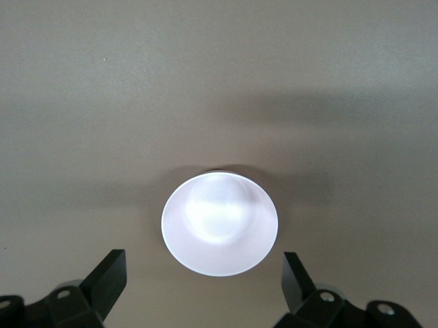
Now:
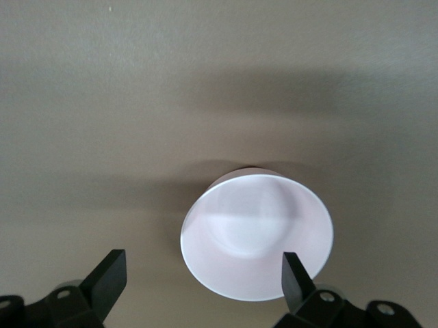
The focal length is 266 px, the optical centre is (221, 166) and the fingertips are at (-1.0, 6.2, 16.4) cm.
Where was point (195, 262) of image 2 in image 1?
[176, 247]
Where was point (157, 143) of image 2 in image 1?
[143, 154]
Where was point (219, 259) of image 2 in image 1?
[196, 245]
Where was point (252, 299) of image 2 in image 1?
[224, 274]
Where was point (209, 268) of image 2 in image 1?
[188, 252]
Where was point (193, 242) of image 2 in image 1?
[173, 231]
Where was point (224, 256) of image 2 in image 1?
[200, 243]
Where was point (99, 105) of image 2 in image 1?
[98, 128]
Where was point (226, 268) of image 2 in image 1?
[202, 252]
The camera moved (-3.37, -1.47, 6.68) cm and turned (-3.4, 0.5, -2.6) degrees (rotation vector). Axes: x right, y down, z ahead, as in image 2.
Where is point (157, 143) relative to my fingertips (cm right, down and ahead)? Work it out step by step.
Same point in image 1: (143, 154)
Lens distortion: small
Without the rotation = (143, 154) rotated by (3.4, -0.5, 2.6) degrees = (141, 134)
Parallax in x = 141 - 157 = -16 px
Pixels from centre = 141 - 221 = -80 px
Depth = (focal length · move right - pixels from centre · move ahead) / parallax = (266 · (-3.37) - (-80) · 6.68) / (-16) = (-896.42 - (-534.4)) / (-16) = -362.02 / (-16) = 22.6 cm
Right of the camera = (x - centre x) · depth / focal length = (157 - 221) · 22.6 / 266 = -5.4 cm
Down from the camera = (y - centre y) · depth / focal length = (143 - 166) · 22.6 / 266 = -2.0 cm
From the fingertips = (right, down, depth) - fingertips = (-5.4, -2.0, 22.6) - (-1.0, 6.2, 16.4) = (-4.4, -8.2, 6.2) cm
Would closing now pinch that exact spot? no
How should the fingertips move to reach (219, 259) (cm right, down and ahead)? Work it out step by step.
Same point in image 1: (196, 245)
Lens distortion: small
Without the rotation = (196, 245) rotated by (3.4, -0.5, 2.6) degrees = (191, 227)
Parallax in y = 227 - 259 = -32 px
Pixels from centre = 227 - 166 = 61 px
Depth = (focal length · move down - pixels from centre · move ahead) / parallax = (266 · (-1.47) - 61 · 6.68) / (-32) = (-391.02 - 407.48) / (-32) = -798.5 / (-32) = 25.0 cm
Right of the camera = (x - centre x) · depth / focal length = (219 - 221) · 25.0 / 266 = -0.2 cm
Down from the camera = (y - centre y) · depth / focal length = (259 - 166) · 25.0 / 266 = 8.7 cm
From the fingertips = (right, down, depth) - fingertips = (-0.2, 8.7, 25.0) - (-1.0, 6.2, 16.4) = (0.8, 2.5, 8.6) cm
Would closing now pinch that exact spot? no
